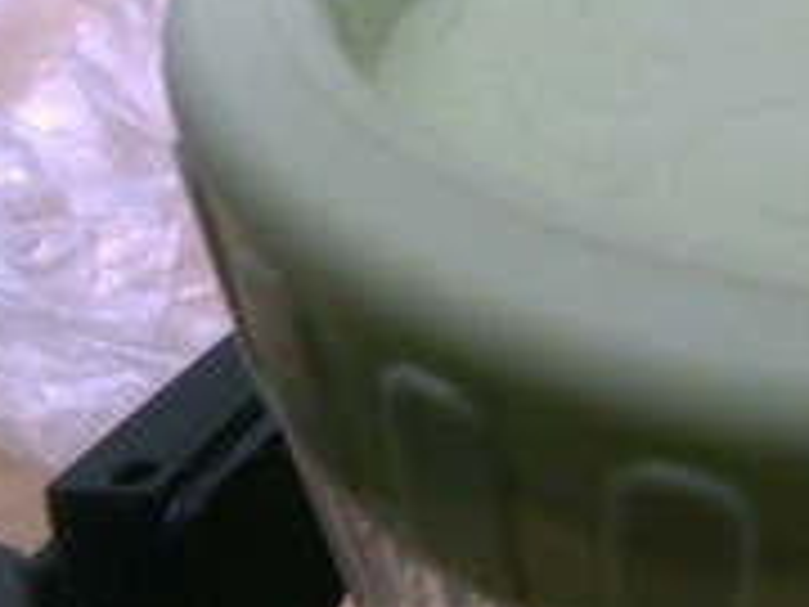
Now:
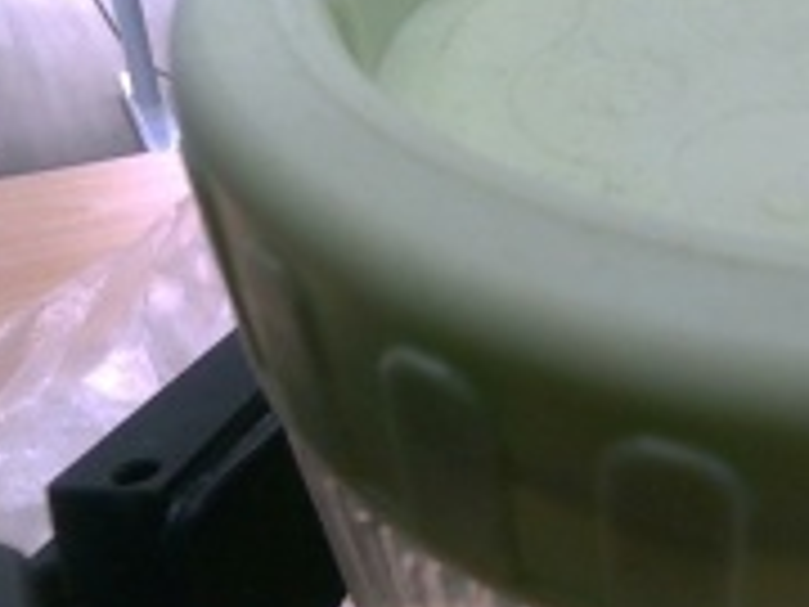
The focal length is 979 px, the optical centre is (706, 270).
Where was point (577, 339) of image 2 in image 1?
moved
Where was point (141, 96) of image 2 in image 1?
hidden
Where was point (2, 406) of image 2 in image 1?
out of view
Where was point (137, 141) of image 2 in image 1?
hidden
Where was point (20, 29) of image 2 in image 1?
out of view
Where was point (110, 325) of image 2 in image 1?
[14, 52]
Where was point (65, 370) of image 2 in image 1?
out of view
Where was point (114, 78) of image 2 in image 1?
out of view
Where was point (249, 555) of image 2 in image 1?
on the gripper
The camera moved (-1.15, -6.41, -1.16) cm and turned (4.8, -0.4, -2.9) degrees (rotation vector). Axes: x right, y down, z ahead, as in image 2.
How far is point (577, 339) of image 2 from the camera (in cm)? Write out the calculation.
In image 1: it moved, so can't triangulate
Depth ≈ 4.1 cm
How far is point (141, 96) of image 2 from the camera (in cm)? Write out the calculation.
In image 1: hidden, so can't triangulate
Depth ≈ 167.6 cm
